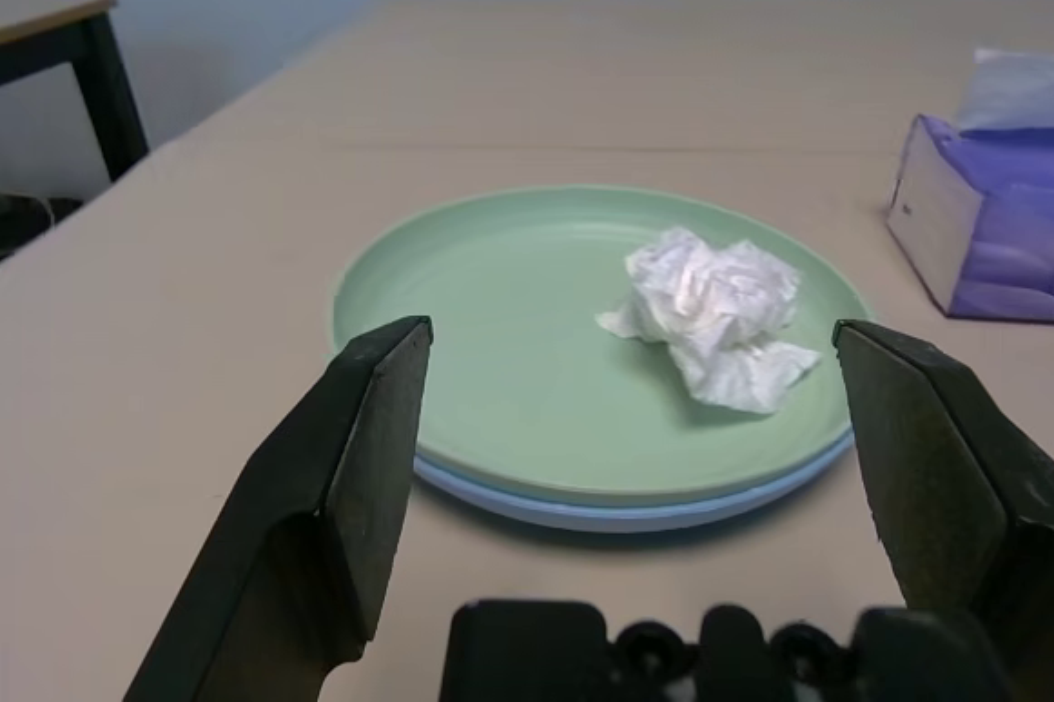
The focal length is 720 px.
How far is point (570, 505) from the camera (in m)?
0.185
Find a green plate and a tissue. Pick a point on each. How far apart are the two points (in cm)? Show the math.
Green plate: at (548, 407), depth ≈ 23.3 cm
Tissue: at (708, 302), depth ≈ 22.5 cm
Difference across the image ≈ 6.1 cm
Depth difference = 23.3 - 22.5 = 0.8 cm
Distance = sqrt(difference across the image^2 + depth difference^2) = sqrt(6.1^2 + 0.8^2) = 6.2 cm
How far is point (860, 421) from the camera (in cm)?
10.9
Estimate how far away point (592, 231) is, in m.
0.325
